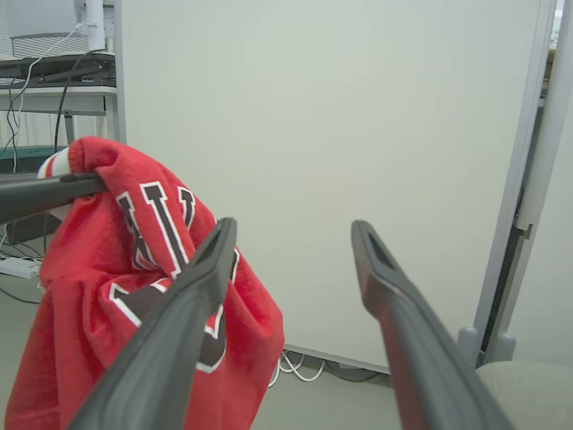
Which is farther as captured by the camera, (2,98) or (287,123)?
(2,98)

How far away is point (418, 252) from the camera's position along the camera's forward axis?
2.177 ft

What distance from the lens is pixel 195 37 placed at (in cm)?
70.6

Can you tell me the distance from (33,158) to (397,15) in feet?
5.756

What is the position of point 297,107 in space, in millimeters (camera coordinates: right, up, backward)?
(26, 247, -670)

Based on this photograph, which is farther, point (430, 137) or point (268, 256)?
point (268, 256)

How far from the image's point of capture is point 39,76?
39.14 inches

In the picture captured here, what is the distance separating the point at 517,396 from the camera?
0.352 m

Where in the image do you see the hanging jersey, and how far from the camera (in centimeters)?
(96, 298), 13.6 centimeters

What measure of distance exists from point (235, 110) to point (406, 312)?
28.48 inches

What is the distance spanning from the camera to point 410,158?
621 mm

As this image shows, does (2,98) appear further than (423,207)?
Yes

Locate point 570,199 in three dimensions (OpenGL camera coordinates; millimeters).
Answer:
(569, 30, -542)

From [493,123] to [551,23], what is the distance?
19.6 centimetres

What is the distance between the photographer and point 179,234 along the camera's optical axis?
155 mm

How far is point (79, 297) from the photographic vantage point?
131mm

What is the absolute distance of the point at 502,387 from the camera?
0.376 m

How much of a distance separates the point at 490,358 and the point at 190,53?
1041mm
